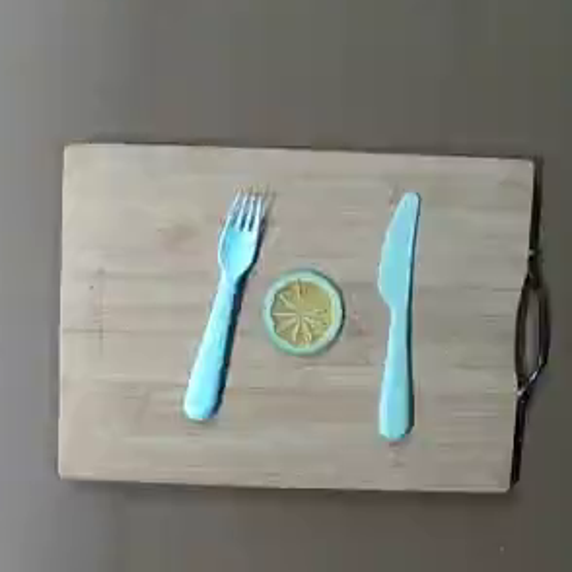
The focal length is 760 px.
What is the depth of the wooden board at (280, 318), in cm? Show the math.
True span ≈ 35.7 cm
Opposite edges: (62, 311), (550, 327)
Span in the image = √((550 - 62)² + (327 - 311)²) = 488 px
Distance from the camera = focal length · true span / span in the image = 760 · 35.7 / 488 = 55.6 cm
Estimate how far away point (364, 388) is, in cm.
54.8
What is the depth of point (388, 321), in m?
0.543
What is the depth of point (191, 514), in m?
0.570
